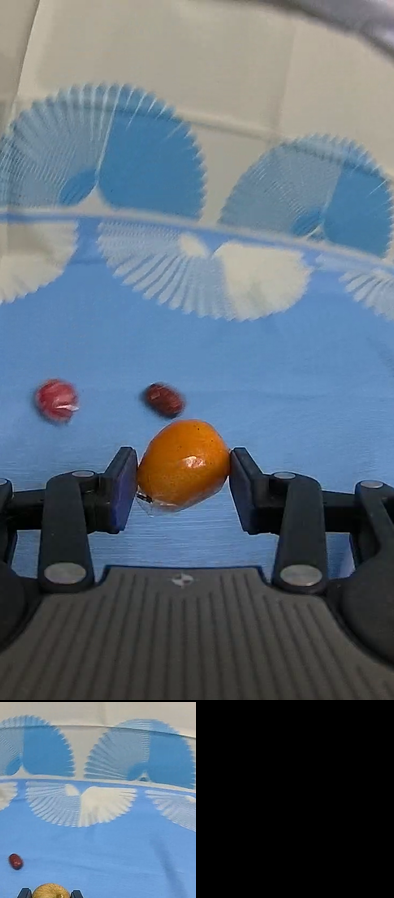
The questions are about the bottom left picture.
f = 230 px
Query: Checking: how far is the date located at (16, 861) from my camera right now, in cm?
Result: approx. 38.0 cm
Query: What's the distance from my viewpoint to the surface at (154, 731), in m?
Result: approx. 0.529 m
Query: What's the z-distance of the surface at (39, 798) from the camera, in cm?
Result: approx. 56.9 cm
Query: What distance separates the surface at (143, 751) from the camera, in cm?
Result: approx. 54.8 cm
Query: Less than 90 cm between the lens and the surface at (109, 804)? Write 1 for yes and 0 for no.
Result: 1
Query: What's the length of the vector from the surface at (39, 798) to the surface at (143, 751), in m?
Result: approx. 0.278 m
